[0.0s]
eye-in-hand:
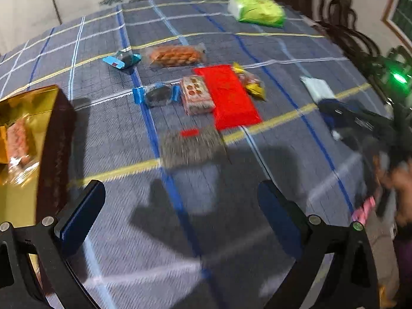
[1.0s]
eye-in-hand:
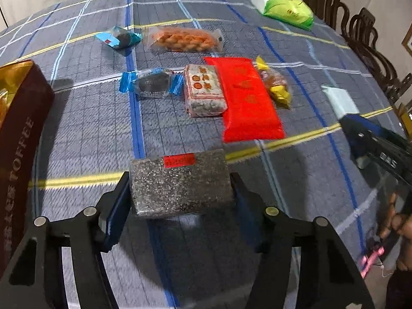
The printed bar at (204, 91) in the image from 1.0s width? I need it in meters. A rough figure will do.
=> Around 0.03m
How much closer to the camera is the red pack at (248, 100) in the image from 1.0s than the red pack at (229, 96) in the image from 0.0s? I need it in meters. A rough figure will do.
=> 0.06m
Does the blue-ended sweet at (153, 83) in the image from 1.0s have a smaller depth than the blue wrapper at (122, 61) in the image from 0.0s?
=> Yes
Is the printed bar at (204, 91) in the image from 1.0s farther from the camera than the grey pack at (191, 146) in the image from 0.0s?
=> No
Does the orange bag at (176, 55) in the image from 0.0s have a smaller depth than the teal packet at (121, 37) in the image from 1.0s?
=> No
